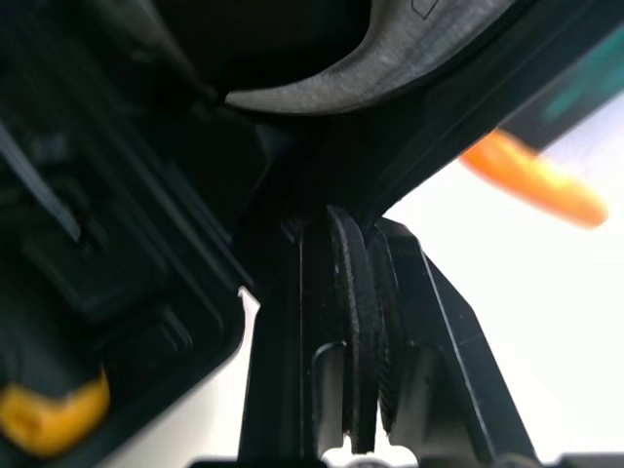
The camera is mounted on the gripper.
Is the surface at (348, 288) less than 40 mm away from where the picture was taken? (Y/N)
N.
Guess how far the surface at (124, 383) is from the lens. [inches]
Roughly 3.9 in.
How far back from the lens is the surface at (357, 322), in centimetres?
Roughly 6.0 cm.
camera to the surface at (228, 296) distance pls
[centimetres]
Roughly 11.7 cm.
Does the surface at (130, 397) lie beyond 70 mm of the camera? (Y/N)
Y.
